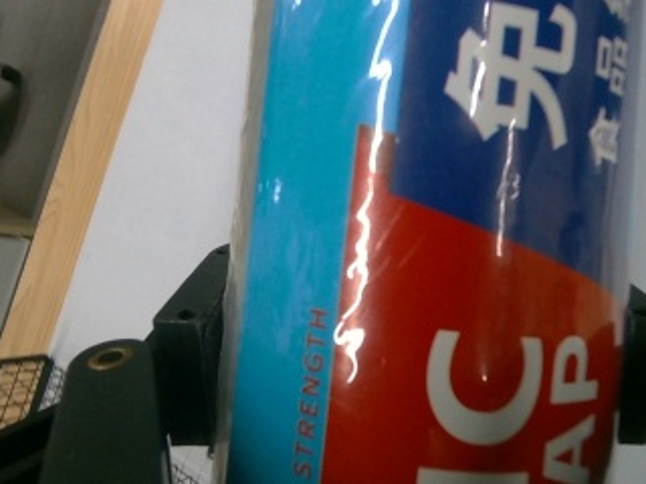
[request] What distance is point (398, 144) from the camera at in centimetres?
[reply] 5.4 centimeters
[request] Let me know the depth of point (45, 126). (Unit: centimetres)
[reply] 133.9 centimeters
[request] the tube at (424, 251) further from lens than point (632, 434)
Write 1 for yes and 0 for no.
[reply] 0
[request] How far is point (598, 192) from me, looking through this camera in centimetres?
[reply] 5.7 centimeters
